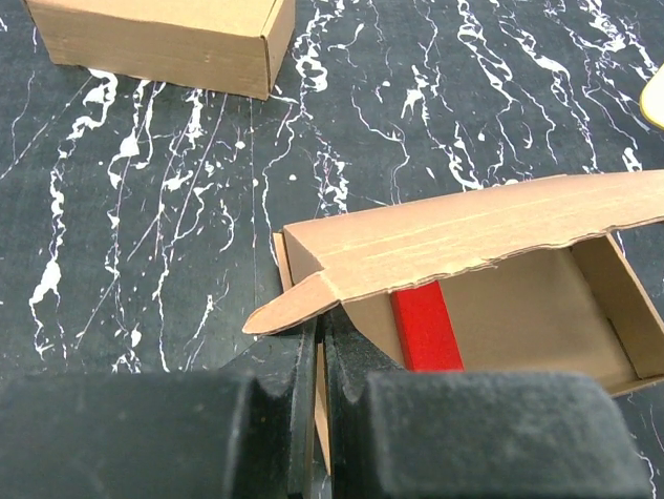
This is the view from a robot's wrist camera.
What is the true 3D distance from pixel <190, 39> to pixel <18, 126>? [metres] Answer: 0.143
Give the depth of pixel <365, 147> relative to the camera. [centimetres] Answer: 31.4
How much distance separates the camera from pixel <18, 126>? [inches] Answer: 11.7
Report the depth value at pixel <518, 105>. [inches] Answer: 13.7
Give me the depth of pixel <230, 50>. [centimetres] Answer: 29.7
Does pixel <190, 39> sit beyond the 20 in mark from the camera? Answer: no
